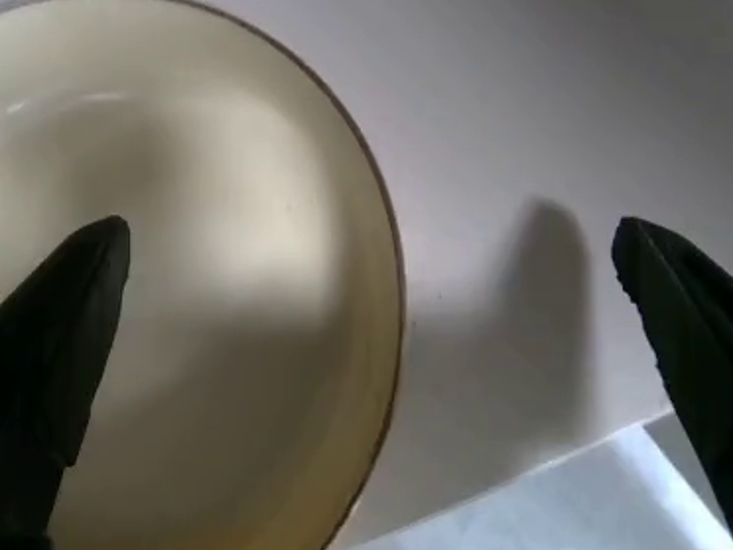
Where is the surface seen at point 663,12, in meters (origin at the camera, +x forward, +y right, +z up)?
(0.181, 0.082, 0.072)

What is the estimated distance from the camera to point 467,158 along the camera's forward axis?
0.178 metres

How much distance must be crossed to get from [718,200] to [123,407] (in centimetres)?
15.9

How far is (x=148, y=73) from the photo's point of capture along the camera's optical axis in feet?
0.540

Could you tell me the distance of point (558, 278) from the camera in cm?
16.8

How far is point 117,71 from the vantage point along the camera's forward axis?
165 mm

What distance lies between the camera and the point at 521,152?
0.581 feet

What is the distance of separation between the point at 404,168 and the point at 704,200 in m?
0.076

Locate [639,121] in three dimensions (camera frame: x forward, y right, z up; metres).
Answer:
(0.175, 0.072, 0.041)

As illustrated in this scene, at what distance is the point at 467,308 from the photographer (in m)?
0.169

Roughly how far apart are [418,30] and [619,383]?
111 mm

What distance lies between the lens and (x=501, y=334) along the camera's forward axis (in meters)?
0.167

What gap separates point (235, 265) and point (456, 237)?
5.9 centimetres

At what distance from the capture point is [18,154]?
0.553ft

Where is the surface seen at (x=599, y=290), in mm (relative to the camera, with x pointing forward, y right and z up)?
(166, 58, -4)

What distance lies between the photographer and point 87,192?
170mm

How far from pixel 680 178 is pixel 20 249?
17.3 centimetres

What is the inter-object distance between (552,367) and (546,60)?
0.278 feet
